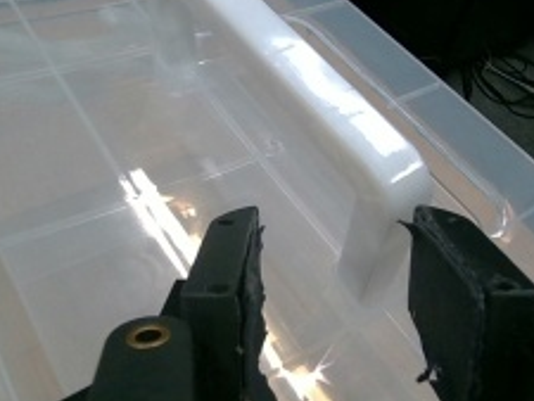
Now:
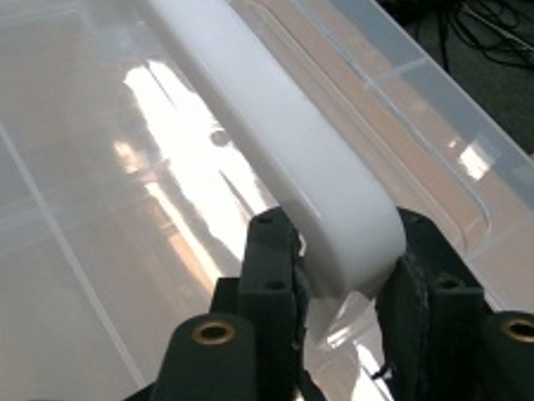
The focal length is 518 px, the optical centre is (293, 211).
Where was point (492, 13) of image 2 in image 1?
[515, 69]
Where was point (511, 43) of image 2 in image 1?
out of view
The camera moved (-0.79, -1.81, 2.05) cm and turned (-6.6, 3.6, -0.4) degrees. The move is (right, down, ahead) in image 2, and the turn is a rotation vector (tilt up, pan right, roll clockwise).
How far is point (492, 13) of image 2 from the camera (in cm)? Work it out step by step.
In image 1: (515, 69)
Lens distortion: small
Without the rotation = (515, 69) rotated by (6.6, -3.6, 0.4) degrees = (486, 8)
Shift in x = 486 − 492 = -6 px, too small to triangulate
Estimated depth ≈ 179.8 cm
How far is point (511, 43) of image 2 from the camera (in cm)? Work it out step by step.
In image 1: out of view, so can't triangulate
Estimated depth ≈ 173.0 cm
